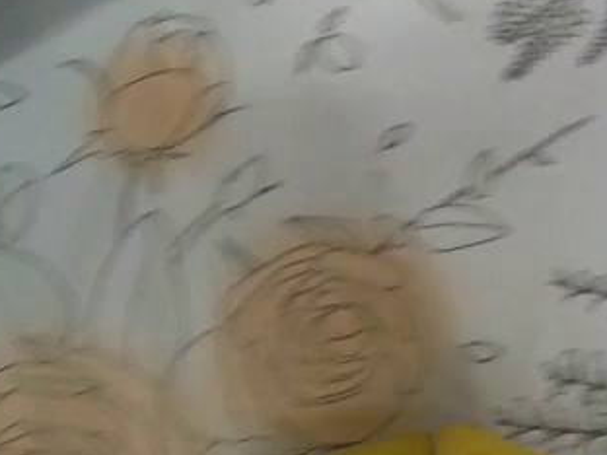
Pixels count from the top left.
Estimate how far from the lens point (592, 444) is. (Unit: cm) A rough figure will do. Roughly 9 centimeters from the viewpoint.
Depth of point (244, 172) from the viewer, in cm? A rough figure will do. 10 centimeters or so.
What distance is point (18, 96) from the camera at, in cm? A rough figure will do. Approximately 11 centimeters.
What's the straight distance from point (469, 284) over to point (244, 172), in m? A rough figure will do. Looks like 0.03 meters.
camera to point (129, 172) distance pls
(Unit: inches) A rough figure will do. Its depth is about 4 inches.
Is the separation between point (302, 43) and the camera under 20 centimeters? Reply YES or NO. YES
